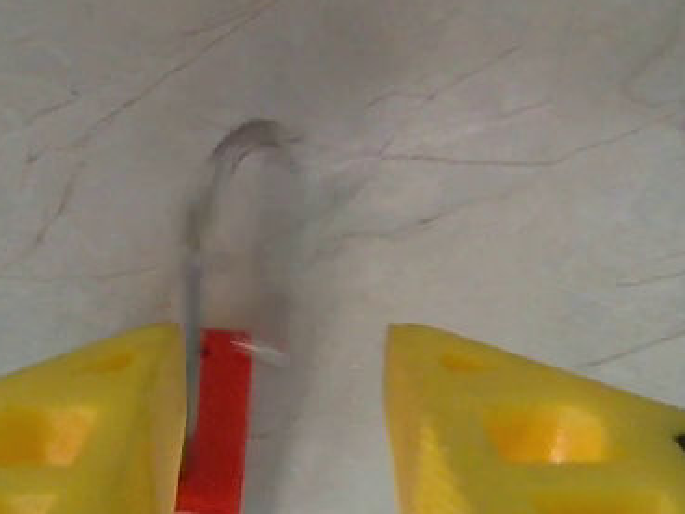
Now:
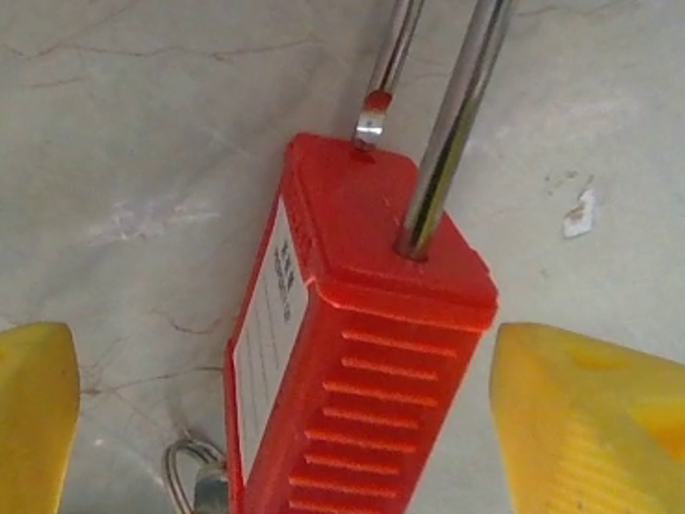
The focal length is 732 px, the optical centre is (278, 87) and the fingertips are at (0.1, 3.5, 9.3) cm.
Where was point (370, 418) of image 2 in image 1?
out of view
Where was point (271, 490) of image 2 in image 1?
out of view
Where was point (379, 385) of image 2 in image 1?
out of view
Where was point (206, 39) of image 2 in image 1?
[89, 268]
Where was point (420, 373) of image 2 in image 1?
out of view
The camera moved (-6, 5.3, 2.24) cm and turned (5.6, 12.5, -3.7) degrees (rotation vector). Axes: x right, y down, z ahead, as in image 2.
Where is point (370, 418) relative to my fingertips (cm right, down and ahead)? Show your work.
In image 1: out of view, so can't triangulate
Estimated depth ~ 8.4 cm
Right of the camera = (x - centre x) * depth / focal length = (370 - 278) * 8.4 / 732 = 1.1 cm
Down from the camera = (y - centre y) * depth / focal length = (418 - 87) * 8.4 / 732 = 3.8 cm
Offset = (right, down, depth) - fingertips = (1.1, 3.8, 8.4) - (0.1, 3.5, 9.3) = (1.0, 0.3, -0.9) cm
Is that point where the fingertips would close? yes
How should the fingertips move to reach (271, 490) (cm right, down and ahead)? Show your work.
In image 1: out of view, so can't triangulate
Estimated depth ~ 8.8 cm
Right of the camera = (x - centre x) * depth / focal length = (271 - 278) * 8.8 / 732 = -0.1 cm
Down from the camera = (y - centre y) * depth / focal length = (490 - 87) * 8.8 / 732 = 4.8 cm
Offset = (right, down, depth) - fingertips = (-0.1, 4.8, 8.8) - (0.1, 3.5, 9.3) = (-0.2, 1.3, -0.5) cm
Is that point where the fingertips would close? maybe
